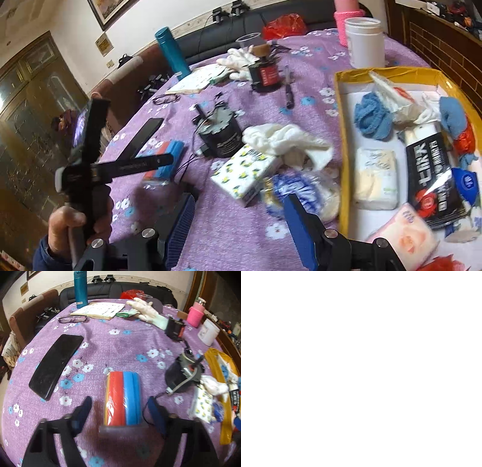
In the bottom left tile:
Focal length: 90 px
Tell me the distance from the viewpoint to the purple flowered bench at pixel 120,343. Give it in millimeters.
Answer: Approx. 205 millimeters.
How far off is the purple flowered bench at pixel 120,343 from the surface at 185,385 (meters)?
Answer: Approx. 0.159 meters.
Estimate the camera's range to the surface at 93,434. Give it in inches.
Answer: Approx. 4.2 inches.
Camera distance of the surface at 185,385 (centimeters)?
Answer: Approx. 12.4 centimeters.
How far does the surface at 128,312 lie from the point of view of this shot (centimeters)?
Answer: Approx. 26.2 centimeters.
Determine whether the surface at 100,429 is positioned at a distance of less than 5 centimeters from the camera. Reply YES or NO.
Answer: NO.
